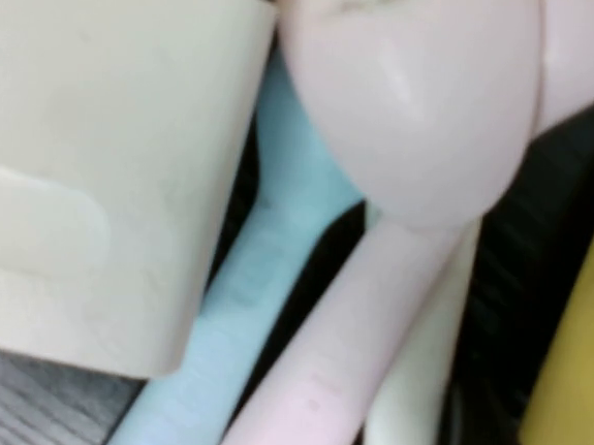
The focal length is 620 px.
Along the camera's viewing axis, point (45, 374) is 12.8 cm out.
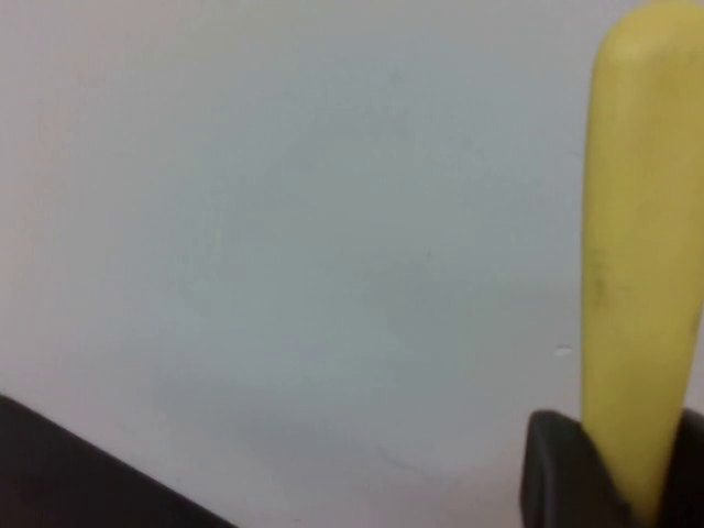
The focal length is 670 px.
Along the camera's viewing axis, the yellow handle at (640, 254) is 9.3 cm out.
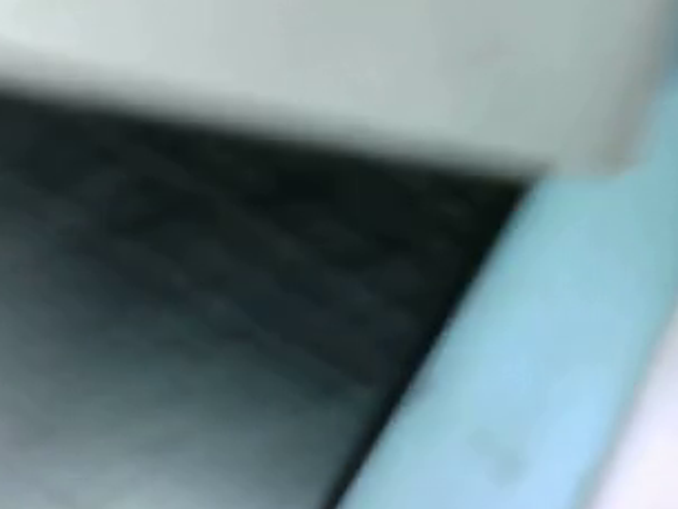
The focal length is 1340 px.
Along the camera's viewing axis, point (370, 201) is 13.1 cm out.
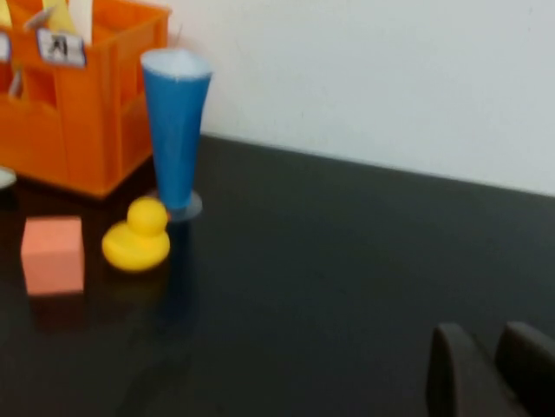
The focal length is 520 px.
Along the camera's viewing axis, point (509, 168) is 59.0 cm out.
